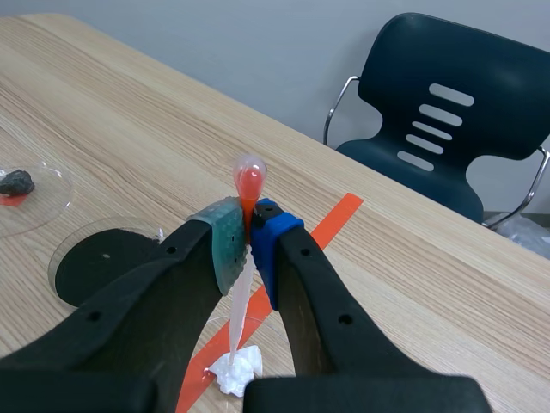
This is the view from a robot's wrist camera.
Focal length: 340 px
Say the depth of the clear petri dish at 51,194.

12.2 in

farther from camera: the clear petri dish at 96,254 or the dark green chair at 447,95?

the dark green chair

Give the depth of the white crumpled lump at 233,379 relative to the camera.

8.1 in

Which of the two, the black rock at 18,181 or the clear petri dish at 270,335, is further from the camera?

the black rock

